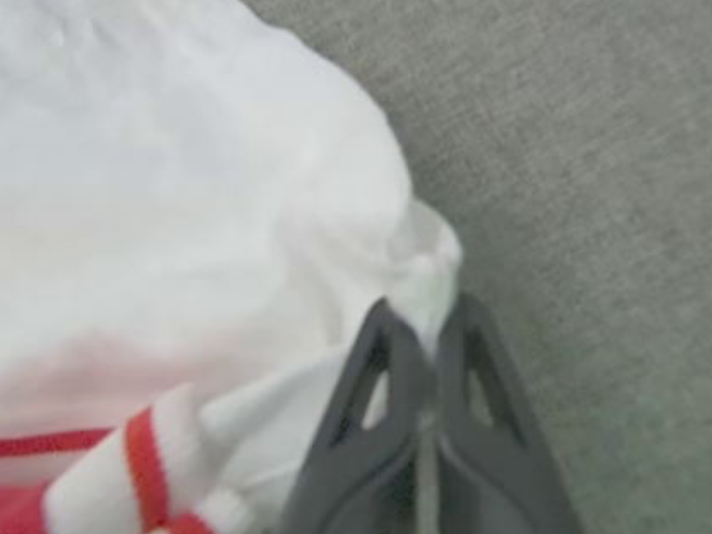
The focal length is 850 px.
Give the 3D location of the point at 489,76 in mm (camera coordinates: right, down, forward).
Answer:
(25, -36, 158)

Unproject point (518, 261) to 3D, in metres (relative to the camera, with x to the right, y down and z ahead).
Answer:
(0.029, -0.001, 0.146)

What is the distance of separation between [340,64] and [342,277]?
0.05 metres

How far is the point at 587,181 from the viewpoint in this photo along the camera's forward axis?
146mm

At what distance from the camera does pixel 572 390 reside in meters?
0.14

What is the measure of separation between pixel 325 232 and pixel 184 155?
0.04 meters

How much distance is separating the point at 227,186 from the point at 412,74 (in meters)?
0.04

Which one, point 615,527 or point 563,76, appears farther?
point 563,76

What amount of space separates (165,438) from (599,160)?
0.09 m

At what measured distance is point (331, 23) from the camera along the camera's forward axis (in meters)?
0.17

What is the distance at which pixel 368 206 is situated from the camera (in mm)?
136

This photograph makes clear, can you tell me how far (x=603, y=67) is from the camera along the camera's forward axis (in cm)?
15.2

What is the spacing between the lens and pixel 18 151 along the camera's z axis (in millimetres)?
164

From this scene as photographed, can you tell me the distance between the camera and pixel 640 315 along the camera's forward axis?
137mm

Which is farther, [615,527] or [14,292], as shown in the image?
[14,292]

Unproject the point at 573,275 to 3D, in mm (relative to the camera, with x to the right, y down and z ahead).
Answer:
(37, 1, 142)

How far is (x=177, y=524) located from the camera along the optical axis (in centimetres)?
13.8

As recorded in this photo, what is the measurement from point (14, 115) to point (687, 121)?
127 mm

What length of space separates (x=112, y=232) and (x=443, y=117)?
6.5cm

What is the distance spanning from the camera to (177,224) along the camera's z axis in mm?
156
